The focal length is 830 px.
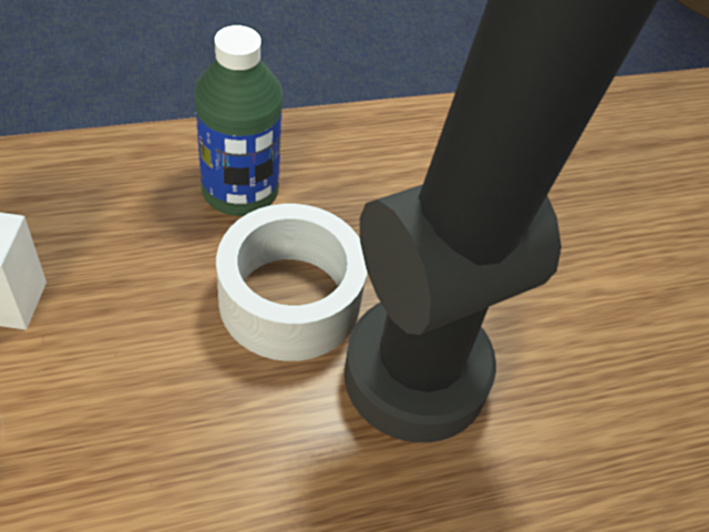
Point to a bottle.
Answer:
[238, 125]

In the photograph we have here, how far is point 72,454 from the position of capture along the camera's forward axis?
0.523 meters

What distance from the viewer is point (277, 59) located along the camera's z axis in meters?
1.796

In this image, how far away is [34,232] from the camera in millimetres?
625

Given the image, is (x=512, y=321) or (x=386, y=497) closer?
(x=386, y=497)

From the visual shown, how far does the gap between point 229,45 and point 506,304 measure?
0.902 feet

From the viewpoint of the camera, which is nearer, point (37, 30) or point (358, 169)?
point (358, 169)

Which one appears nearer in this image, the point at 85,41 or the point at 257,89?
the point at 257,89

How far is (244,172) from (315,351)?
5.71 inches

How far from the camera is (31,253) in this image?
562 mm

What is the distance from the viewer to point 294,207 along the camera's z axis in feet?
1.971

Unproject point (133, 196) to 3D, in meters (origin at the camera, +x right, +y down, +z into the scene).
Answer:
(-0.173, -0.054, 0.655)

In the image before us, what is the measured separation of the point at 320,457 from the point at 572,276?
252 millimetres

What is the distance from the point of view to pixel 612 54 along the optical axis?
30.5 centimetres

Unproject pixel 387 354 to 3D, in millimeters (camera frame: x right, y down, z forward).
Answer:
(21, 57, 531)

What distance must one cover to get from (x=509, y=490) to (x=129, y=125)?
425 millimetres

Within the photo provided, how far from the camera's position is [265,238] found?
60.4 centimetres

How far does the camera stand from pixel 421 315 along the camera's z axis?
1.416 feet
